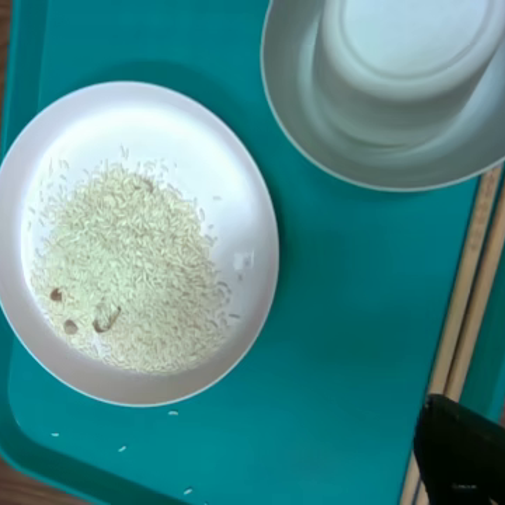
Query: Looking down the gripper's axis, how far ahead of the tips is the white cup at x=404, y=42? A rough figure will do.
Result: 4 in along the approach axis.
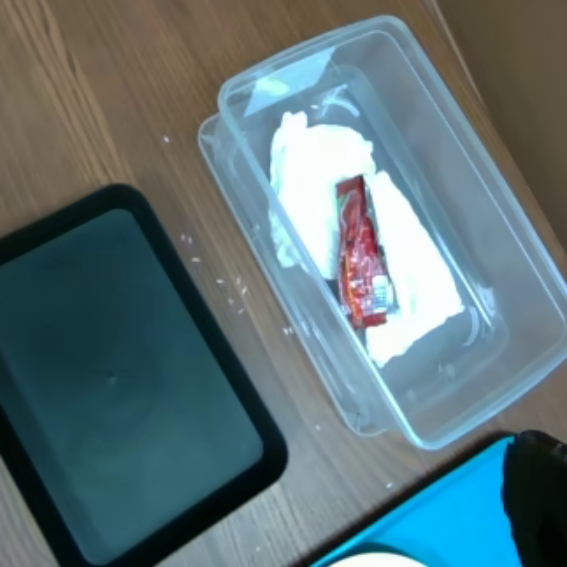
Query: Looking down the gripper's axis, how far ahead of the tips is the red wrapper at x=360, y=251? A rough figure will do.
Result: 15 in along the approach axis.
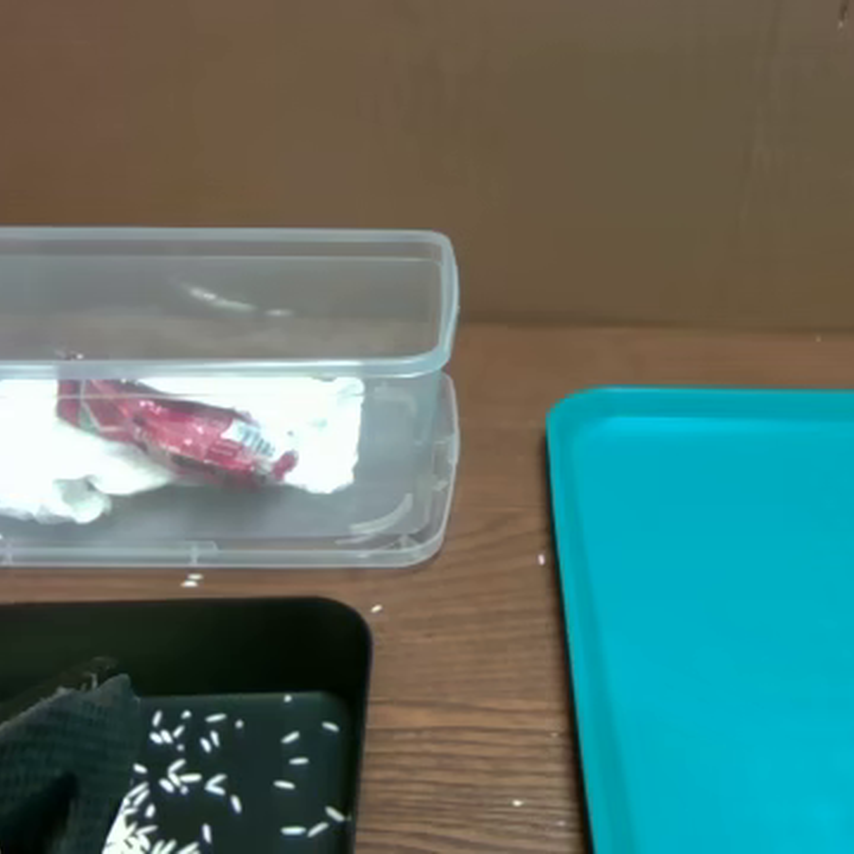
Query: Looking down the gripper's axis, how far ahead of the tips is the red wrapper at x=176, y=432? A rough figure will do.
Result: 9 in along the approach axis.
